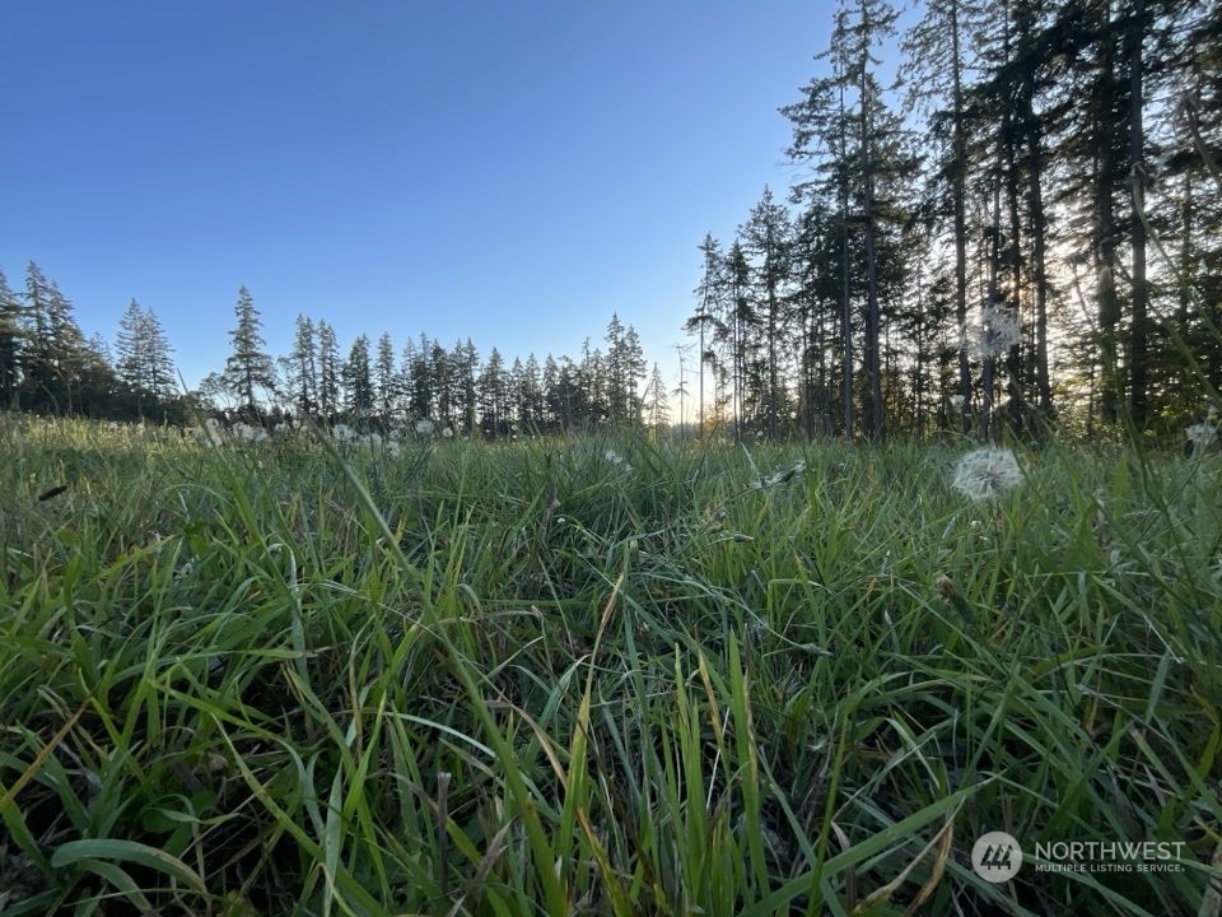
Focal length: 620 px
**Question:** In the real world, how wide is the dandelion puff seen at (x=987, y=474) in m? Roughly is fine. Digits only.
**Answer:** 0.04

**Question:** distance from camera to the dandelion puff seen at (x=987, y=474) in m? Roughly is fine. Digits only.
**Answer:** 0.35

